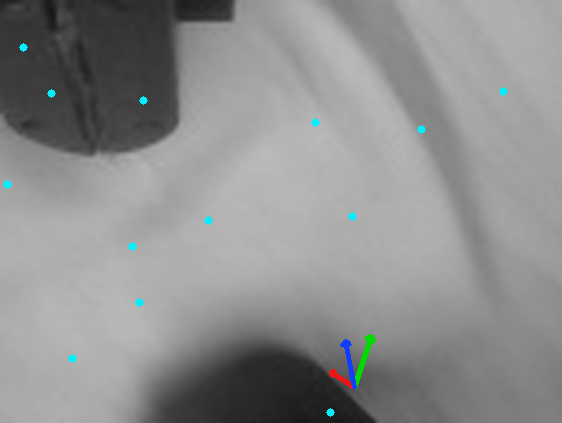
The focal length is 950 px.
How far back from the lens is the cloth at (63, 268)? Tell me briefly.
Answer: The depth is 142 millimetres.
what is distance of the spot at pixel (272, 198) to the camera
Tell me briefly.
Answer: Approximately 146 millimetres.
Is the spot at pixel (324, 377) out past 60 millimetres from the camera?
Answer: Yes.
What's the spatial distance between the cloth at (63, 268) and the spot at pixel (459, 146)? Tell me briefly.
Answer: That's roughly 63 millimetres.
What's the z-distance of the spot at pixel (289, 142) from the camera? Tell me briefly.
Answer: The camera is 141 millimetres from the spot at pixel (289, 142).
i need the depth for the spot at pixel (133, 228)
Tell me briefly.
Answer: I'd estimate 140 millimetres.
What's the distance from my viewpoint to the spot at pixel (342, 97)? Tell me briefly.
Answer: Depth: 139 millimetres.
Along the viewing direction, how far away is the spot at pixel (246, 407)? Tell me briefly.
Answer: Roughly 133 millimetres from the viewpoint.
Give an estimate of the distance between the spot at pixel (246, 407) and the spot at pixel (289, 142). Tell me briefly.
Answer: I get 39 millimetres.
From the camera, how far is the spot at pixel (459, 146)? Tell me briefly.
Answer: Estimated at 147 millimetres.
